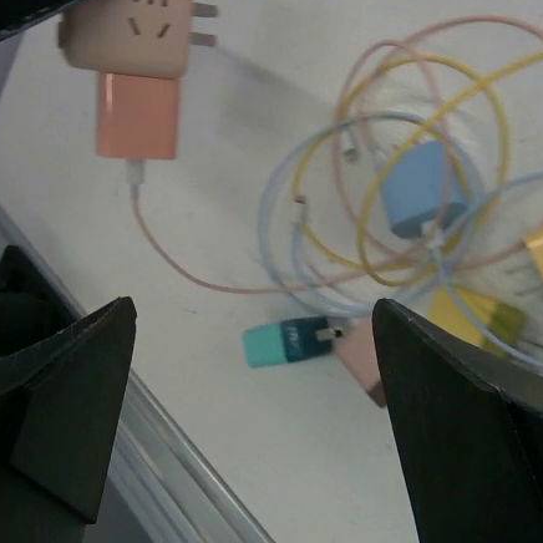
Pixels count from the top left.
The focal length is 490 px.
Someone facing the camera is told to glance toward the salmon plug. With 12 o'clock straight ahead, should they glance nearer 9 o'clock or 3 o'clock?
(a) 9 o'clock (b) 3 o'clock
b
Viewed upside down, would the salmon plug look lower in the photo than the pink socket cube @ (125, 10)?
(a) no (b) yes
a
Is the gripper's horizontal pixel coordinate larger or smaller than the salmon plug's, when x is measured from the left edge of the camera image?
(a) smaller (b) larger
b
